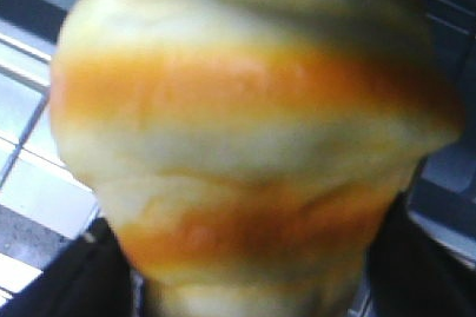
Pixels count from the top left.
- wrist camera vertical offset from the gripper's centerline to the bread
(A) up 4.0 cm
(B) down 4.0 cm
- (A)
